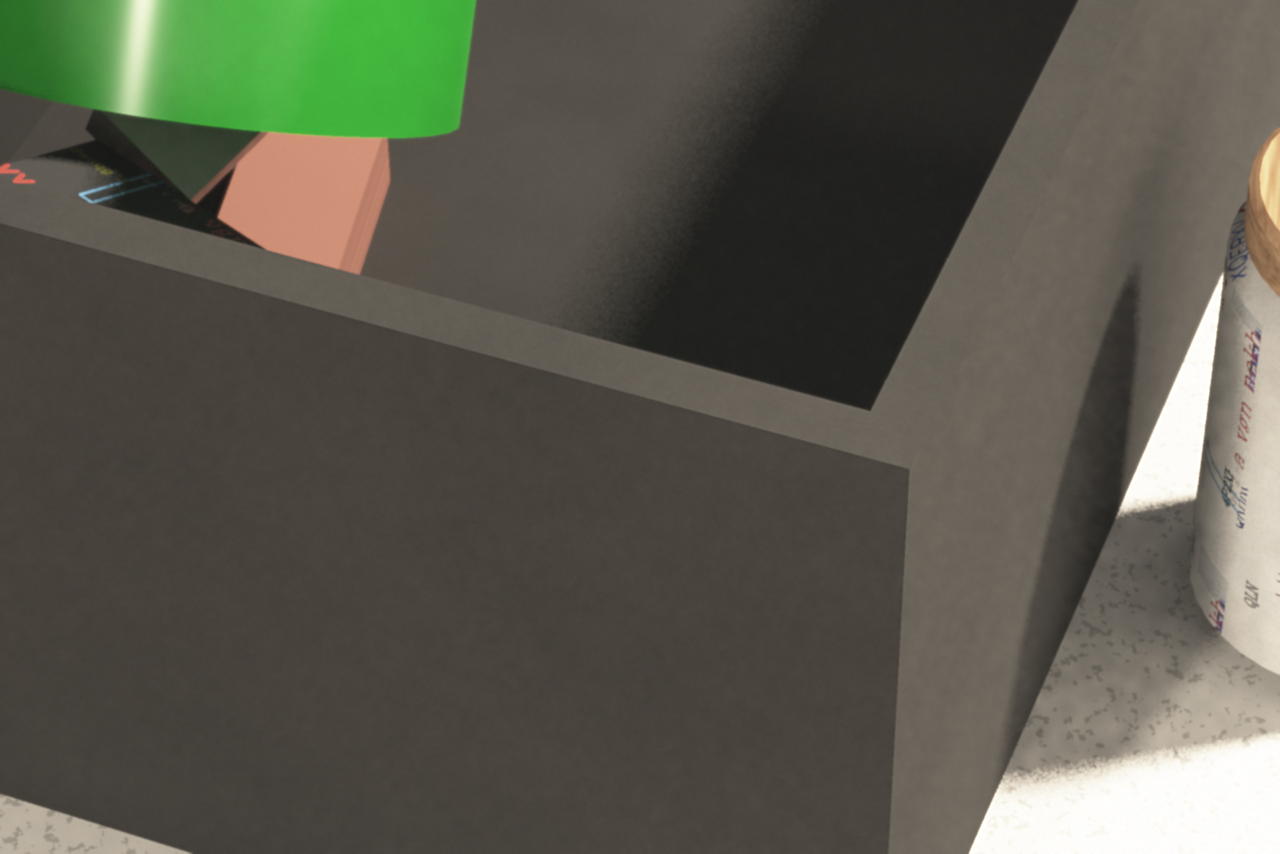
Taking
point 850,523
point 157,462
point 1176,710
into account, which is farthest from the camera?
point 1176,710

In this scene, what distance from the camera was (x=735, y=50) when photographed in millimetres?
1075

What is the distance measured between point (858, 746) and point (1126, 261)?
14.9 cm

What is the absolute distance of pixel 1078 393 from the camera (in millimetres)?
873

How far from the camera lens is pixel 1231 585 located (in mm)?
915

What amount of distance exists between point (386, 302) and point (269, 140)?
26.7cm

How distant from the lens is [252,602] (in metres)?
0.83

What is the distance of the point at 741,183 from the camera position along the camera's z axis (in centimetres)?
103.9

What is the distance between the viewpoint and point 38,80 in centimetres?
86.8

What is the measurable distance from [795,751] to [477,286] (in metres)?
0.25

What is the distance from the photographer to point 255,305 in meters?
0.77

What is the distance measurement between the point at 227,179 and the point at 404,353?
0.29 meters

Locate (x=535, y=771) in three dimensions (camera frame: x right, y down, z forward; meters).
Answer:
(-0.020, 0.067, 0.830)

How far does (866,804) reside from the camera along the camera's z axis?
0.80 m

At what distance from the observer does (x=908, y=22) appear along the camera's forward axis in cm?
108.2

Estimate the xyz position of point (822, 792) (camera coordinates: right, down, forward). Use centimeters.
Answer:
(3.4, 6.9, 80.1)

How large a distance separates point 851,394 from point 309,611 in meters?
0.20

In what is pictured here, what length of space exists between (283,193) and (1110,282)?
0.23 metres

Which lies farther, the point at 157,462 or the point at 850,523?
the point at 157,462

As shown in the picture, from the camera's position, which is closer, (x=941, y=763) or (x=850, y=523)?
(x=850, y=523)

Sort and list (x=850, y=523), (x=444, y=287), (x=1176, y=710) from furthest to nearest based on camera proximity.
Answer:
(x=444, y=287) > (x=1176, y=710) > (x=850, y=523)

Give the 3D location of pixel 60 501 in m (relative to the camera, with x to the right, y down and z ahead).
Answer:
(-0.113, 0.015, 0.829)
